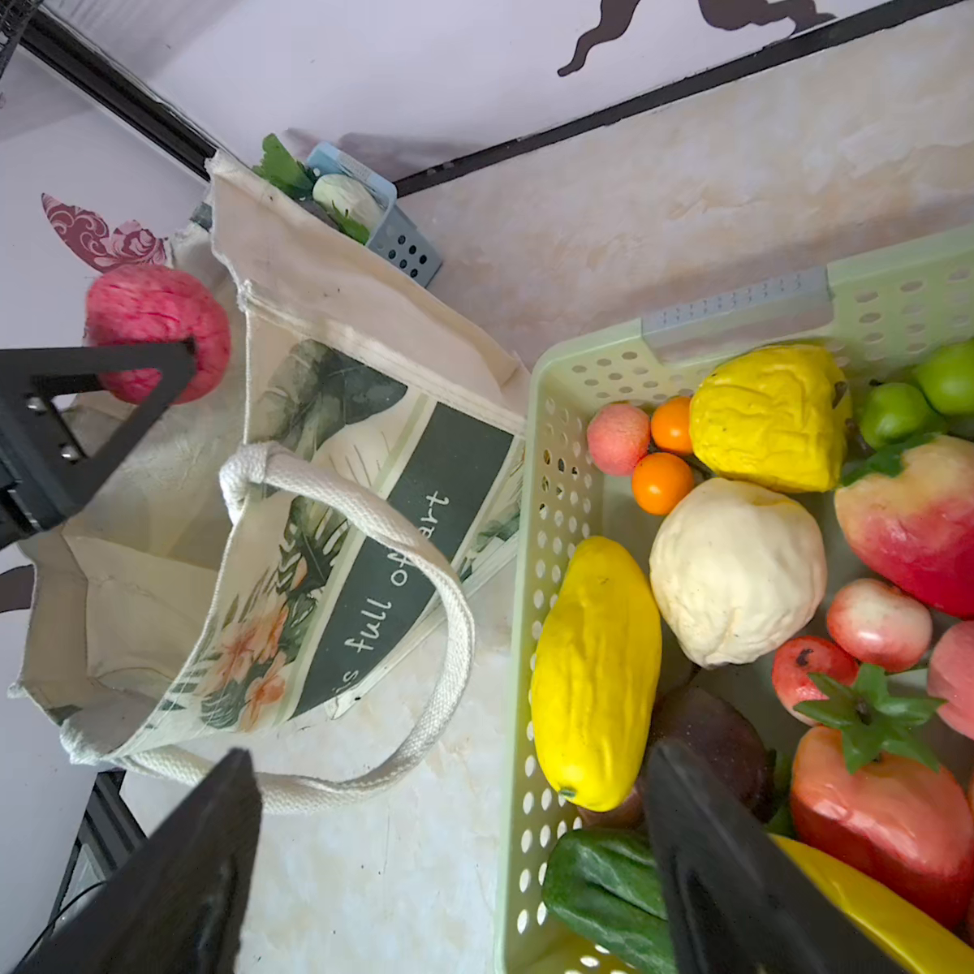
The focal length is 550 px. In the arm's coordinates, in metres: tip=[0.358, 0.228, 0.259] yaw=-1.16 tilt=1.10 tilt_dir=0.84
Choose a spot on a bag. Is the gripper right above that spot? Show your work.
Bag: pixel (336, 540)
Going straight down, the gripper lands at: (764, 764)
Gap right in the image ≈ -0.152 m
Gap up in the image ≈ 0.101 m
Image right, in the arm's axes = (cos(yaw), sin(yaw)) = (cos(-1.16), sin(-1.16)) = (0.399, -0.917)
Image up, in the arm's axes = (-sin(yaw), cos(yaw)) = (0.917, 0.399)
Move = gap right × image right + gap up × image up = -0.152 × (0.399, -0.917) + 0.101 × (0.917, 0.399) = (0.032, 0.180) m
New position = tip + move = (0.358, 0.228) + (0.032, 0.180) = (0.390, 0.408) m
Length of the move = √(0.032² + 0.180²) = 0.183 m
Lined up (within 0.02 m)? 0.183 ≥ 0.02, so no
